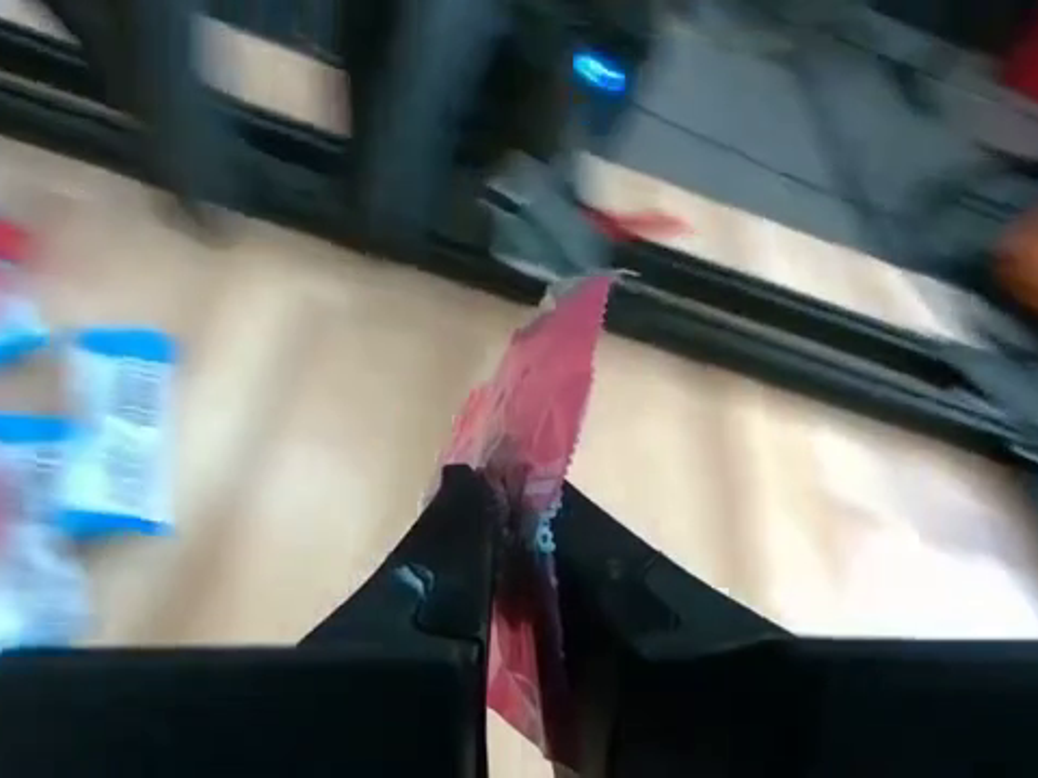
how wide the blue crinkly candy packet located at 117,485 is?
Answer:
I'd say 3.3 centimetres.
Q: distance between the red packet located at 517,428 and the blue crinkly candy packet located at 117,485?
Answer:
That's roughly 18.9 centimetres.
